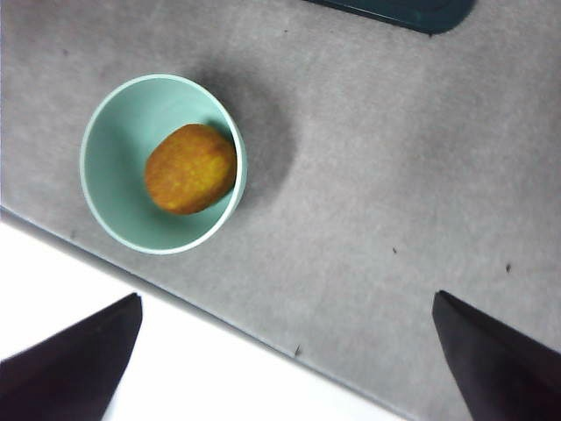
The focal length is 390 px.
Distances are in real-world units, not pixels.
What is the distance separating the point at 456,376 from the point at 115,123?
10.64 inches

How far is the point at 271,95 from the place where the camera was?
0.301 metres

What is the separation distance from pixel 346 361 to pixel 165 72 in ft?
0.881

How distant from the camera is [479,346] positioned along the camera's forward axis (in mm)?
97

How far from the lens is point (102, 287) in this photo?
1.145 ft

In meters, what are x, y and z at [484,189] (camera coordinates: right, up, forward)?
(0.133, 0.013, 0.269)

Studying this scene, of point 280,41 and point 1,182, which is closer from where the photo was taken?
point 280,41

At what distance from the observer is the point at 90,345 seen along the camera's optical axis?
0.313 feet

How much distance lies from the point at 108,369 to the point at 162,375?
0.848ft

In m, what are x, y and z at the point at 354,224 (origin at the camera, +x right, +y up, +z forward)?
(0.049, -0.011, 0.291)

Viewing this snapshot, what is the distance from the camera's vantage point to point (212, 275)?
1.052ft

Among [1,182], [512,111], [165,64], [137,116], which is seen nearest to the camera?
[512,111]

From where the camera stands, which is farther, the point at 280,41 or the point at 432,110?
the point at 280,41

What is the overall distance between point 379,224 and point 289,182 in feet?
0.242

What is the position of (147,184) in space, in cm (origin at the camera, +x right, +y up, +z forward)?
(-10.1, 1.8, 28.5)

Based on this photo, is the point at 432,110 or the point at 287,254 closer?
the point at 432,110

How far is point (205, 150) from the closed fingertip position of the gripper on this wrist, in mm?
172

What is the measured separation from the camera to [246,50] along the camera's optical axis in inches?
11.99

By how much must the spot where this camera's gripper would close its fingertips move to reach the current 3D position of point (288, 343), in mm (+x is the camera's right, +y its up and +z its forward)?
(0, -74, 184)

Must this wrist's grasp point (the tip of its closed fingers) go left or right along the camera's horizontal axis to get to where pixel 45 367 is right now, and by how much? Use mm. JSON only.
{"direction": "left", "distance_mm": 50}

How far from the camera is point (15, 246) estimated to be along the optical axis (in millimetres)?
369

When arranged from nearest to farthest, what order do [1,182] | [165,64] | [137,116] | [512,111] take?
[512,111] < [137,116] < [165,64] < [1,182]

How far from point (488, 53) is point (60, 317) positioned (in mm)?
407

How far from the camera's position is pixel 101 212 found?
279 millimetres

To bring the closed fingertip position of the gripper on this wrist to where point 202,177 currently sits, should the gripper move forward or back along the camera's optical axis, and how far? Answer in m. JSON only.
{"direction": "forward", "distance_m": 0.148}

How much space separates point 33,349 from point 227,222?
0.749 ft

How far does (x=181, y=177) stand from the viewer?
10.70 inches
